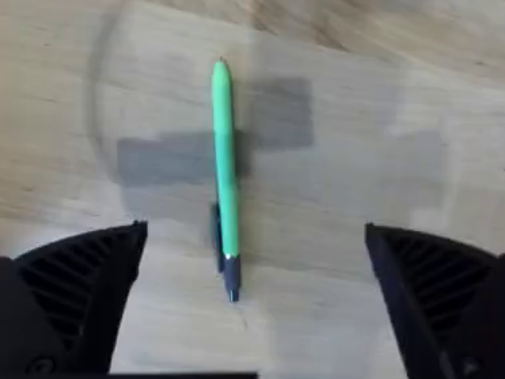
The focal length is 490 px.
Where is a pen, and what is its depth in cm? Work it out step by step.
Pixel: (226, 174)
Opposite edges: (223, 61), (228, 296)
Apparent size = √((228 - 223)² + (296 - 61)²) = 235 px
True size ≈ 14.3 cm
Distance from the camera = focal length × true size / apparent size = 490 × 14.3 / 235 = 29.8 cm
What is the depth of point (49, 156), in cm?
27.6
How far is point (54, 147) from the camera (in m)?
0.28
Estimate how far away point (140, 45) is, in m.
0.26
